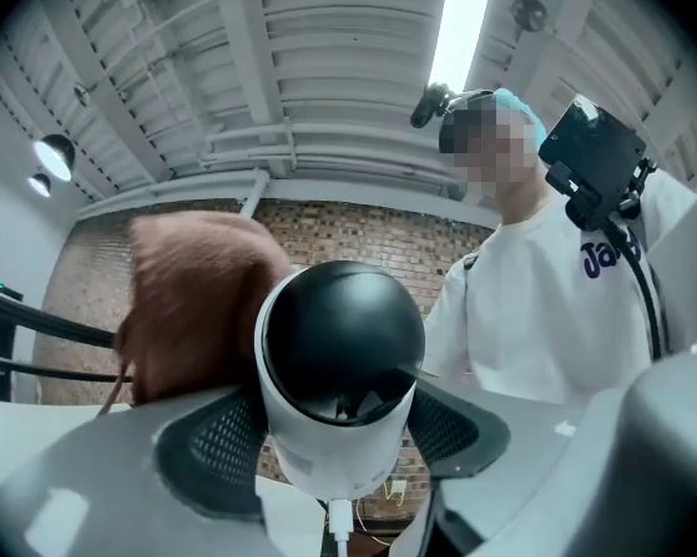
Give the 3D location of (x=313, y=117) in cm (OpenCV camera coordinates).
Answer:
(-29.4, -145.4, 139.5)

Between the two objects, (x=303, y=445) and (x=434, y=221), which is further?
(x=434, y=221)

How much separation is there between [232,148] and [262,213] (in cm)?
83.7

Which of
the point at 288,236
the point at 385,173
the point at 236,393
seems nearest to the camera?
the point at 236,393

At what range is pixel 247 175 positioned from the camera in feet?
4.779

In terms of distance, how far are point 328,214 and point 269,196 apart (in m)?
0.600

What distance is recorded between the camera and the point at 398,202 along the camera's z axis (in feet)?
5.165

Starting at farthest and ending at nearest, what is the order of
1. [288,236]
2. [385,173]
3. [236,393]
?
1. [385,173]
2. [288,236]
3. [236,393]

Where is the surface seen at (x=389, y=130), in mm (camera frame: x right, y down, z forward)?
(298, -1045, 1132)

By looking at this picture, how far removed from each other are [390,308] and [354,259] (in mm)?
1290

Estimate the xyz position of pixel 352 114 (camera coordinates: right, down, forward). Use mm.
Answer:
(48, -1422, 1343)

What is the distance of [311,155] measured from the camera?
4.526ft

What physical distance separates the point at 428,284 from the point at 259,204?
5.082 feet

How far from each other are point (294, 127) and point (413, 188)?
4.270 ft

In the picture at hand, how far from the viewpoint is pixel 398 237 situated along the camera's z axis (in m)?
1.432

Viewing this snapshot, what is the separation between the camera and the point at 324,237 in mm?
1409

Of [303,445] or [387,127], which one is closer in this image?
[303,445]

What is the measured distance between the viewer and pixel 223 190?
1.611 meters

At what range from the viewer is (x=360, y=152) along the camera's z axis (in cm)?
131.2

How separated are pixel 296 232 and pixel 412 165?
109.2 cm

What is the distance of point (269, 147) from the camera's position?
1.309 m

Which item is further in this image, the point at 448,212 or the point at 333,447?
the point at 448,212

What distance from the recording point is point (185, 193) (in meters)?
1.623
